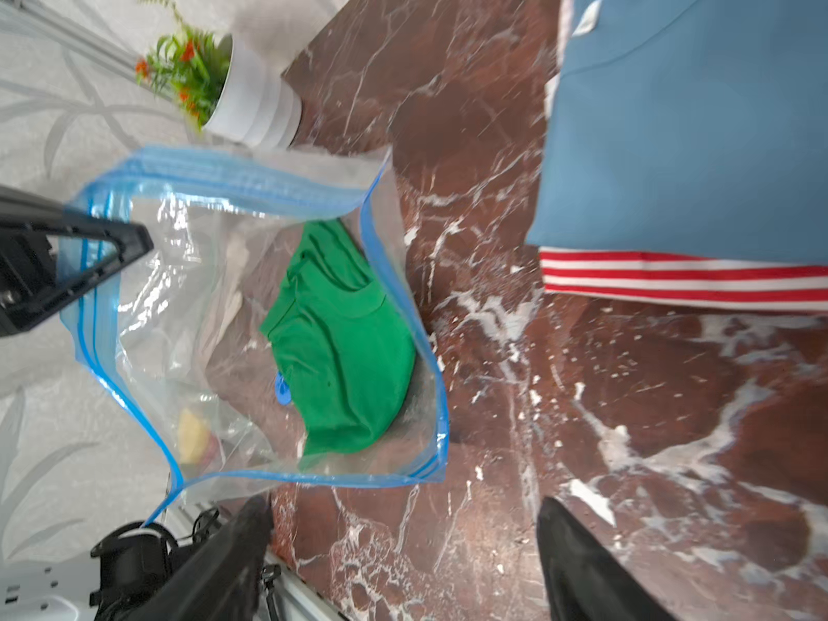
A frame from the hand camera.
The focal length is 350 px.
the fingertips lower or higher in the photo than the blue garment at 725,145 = lower
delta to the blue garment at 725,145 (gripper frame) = 14 cm right, 8 cm up and 11 cm forward
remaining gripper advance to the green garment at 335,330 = 27 cm
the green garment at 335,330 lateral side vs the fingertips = left
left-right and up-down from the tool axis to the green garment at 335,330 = 7 cm left and 10 cm down
